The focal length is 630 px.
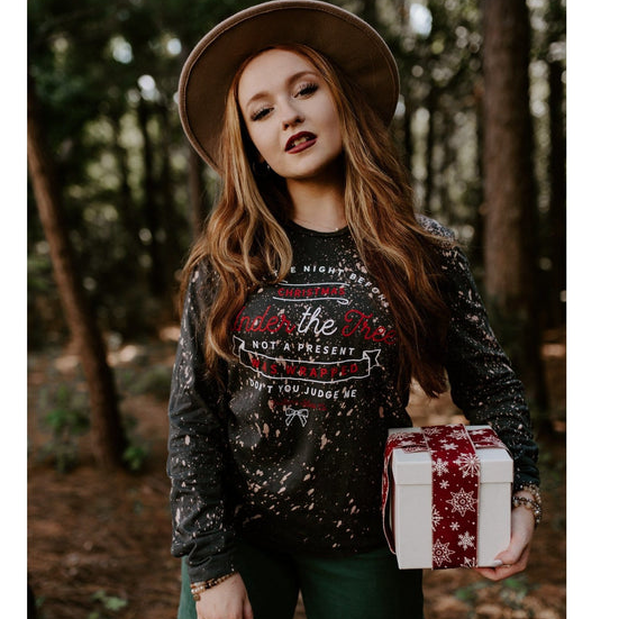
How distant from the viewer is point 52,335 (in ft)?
31.3

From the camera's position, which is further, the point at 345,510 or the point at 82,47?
the point at 82,47

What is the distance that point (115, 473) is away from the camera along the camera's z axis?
4.51 m

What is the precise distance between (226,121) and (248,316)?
0.53m

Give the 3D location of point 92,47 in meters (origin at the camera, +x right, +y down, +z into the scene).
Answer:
(-2.96, -3.56, 8.76)

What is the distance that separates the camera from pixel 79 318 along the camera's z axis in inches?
167

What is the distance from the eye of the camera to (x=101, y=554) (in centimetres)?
346

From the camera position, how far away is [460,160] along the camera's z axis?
1761 centimetres

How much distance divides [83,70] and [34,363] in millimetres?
4052

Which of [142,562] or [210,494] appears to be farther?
[142,562]

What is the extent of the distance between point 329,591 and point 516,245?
146 inches

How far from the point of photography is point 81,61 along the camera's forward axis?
8807 millimetres

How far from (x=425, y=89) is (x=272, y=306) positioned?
34.9ft

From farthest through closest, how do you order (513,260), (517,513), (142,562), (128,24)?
(128,24), (513,260), (142,562), (517,513)

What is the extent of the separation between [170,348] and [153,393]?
288cm

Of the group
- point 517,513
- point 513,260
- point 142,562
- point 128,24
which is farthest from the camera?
point 128,24

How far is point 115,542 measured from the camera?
3.64m

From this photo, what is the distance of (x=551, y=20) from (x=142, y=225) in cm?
853

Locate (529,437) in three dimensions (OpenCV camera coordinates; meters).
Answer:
(0.53, 0.31, 1.51)

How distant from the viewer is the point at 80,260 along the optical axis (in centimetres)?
1082

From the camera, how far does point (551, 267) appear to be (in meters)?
8.91

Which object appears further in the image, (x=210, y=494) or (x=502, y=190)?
(x=502, y=190)

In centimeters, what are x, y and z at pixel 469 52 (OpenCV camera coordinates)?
(212, -341, 865)
